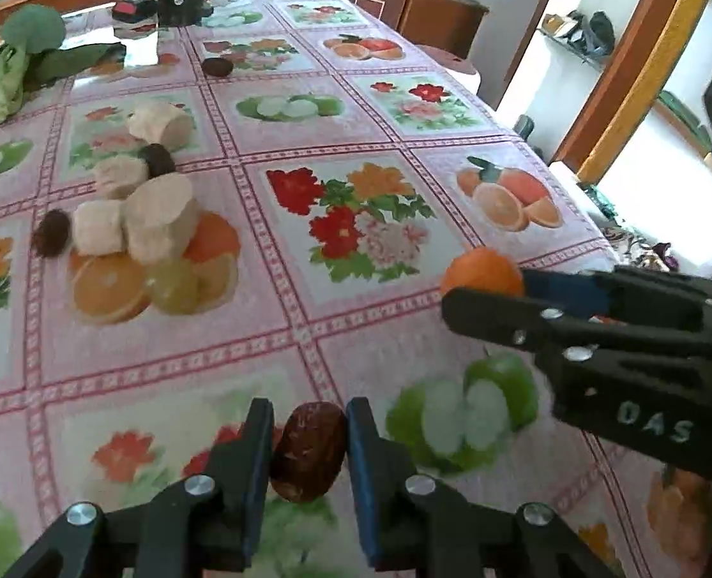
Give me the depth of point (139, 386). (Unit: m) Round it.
Approximately 0.13 m.

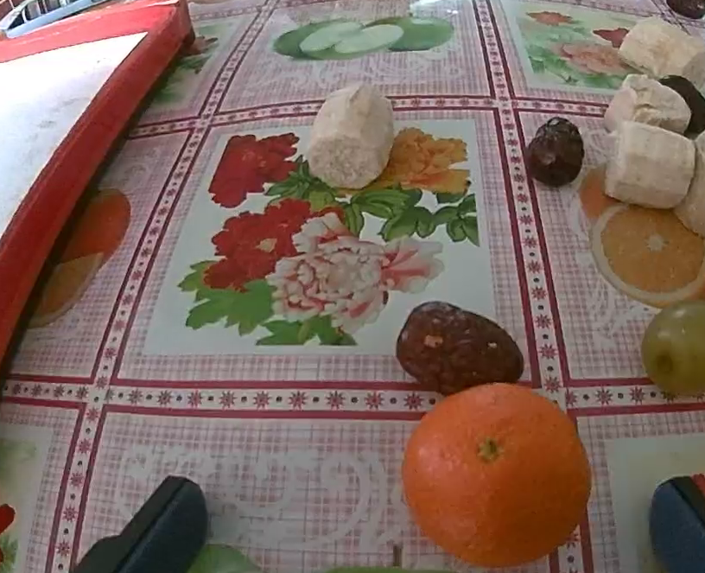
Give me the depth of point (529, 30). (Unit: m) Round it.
Approximately 0.23 m.

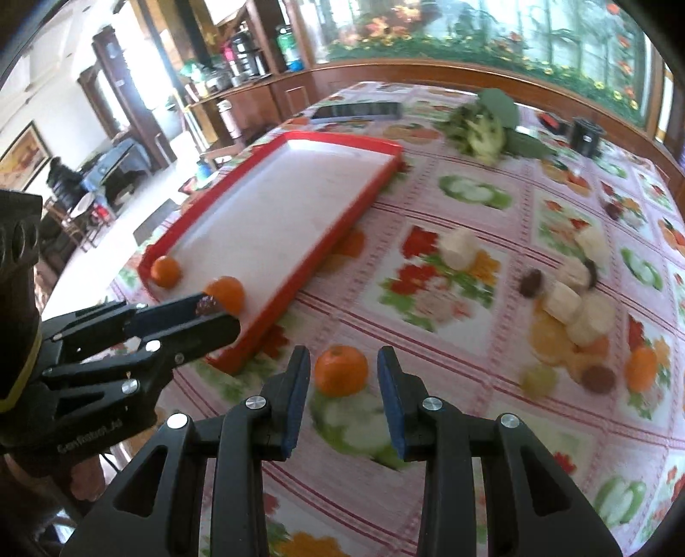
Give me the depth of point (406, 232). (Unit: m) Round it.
Approximately 0.23 m.

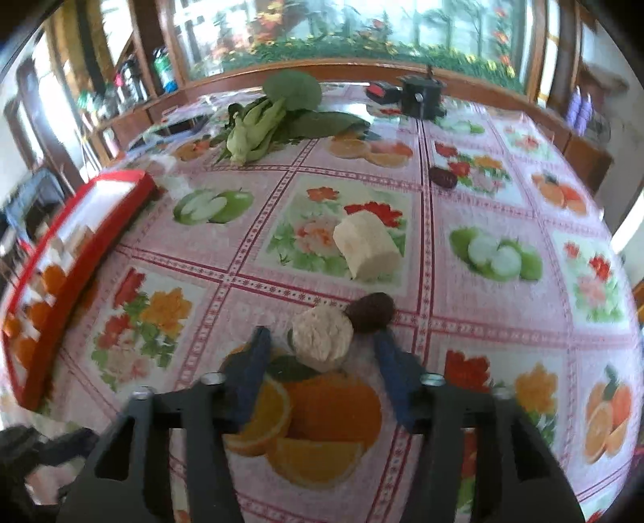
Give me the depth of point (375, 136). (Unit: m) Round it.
Approximately 0.25 m.

